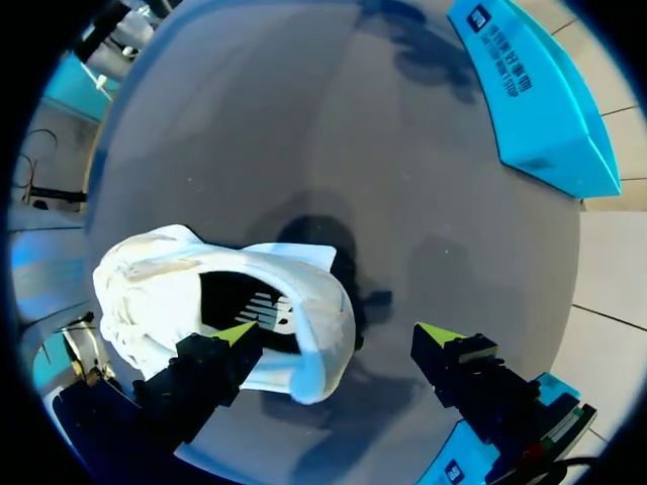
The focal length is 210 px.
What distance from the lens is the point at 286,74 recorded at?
0.566ft

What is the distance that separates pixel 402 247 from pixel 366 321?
80mm

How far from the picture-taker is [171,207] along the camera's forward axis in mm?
173

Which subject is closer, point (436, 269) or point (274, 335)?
point (274, 335)

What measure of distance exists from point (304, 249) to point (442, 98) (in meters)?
0.239

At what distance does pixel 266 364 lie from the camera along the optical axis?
4.79 inches

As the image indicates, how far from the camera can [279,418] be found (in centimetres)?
19.9

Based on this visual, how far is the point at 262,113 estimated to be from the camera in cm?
17.5

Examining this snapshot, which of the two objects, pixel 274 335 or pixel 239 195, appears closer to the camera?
pixel 274 335

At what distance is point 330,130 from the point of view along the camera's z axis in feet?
0.598

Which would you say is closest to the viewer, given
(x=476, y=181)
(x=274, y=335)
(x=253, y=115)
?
(x=274, y=335)

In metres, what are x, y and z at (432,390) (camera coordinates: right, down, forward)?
(0.123, 0.186, 0.213)

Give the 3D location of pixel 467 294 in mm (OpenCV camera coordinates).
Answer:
(147, 52, 205)

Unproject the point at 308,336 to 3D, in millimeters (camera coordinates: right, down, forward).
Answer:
(-12, 37, 82)

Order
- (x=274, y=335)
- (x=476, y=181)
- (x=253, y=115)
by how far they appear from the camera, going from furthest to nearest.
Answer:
(x=476, y=181)
(x=253, y=115)
(x=274, y=335)

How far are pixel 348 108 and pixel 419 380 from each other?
1.035 ft

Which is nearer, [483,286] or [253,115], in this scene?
[253,115]

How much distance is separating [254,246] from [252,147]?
96mm

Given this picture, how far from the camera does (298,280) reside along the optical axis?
108 millimetres

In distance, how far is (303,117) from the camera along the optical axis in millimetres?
179

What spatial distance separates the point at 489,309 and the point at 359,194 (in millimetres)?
214

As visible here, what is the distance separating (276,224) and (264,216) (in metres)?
0.014

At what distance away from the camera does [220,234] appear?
18.0 centimetres
